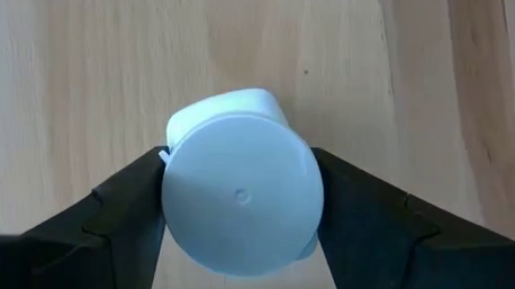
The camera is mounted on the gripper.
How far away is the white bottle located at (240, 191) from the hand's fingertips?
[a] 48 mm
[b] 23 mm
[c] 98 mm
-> b
